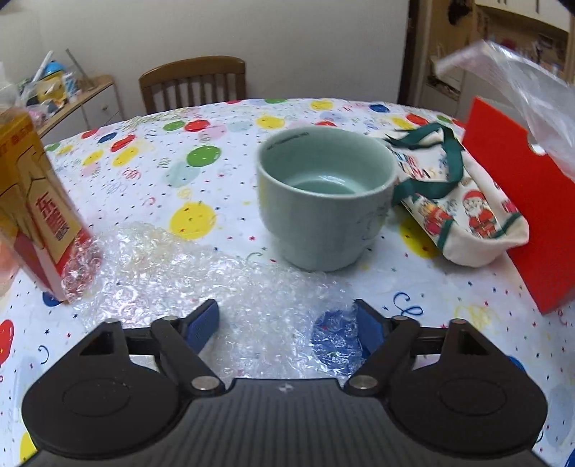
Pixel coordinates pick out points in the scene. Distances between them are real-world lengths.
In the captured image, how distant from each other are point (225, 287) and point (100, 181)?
0.246m

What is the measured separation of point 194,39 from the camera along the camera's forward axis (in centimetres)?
79.6

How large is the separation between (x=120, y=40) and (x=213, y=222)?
3.636 ft

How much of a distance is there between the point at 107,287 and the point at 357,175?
208 millimetres

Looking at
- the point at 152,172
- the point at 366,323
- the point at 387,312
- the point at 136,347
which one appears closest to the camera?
the point at 136,347

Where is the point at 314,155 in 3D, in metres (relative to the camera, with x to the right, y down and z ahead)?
(0.022, -0.063, 0.193)

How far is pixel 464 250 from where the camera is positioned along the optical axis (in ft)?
0.523

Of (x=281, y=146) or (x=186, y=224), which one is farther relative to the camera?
(x=186, y=224)

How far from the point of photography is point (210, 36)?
80.2 centimetres

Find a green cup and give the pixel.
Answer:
[323, 194]

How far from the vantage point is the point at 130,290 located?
0.557 ft

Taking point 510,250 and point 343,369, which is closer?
point 343,369

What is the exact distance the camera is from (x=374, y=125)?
368mm

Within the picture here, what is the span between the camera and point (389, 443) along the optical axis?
38mm

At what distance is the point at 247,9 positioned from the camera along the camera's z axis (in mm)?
745

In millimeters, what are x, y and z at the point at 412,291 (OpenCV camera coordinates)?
(89, 36, 171)

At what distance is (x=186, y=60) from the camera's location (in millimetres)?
826

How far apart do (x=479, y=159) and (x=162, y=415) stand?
0.317m

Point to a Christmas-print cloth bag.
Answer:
(464, 201)

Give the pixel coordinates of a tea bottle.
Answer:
(40, 212)
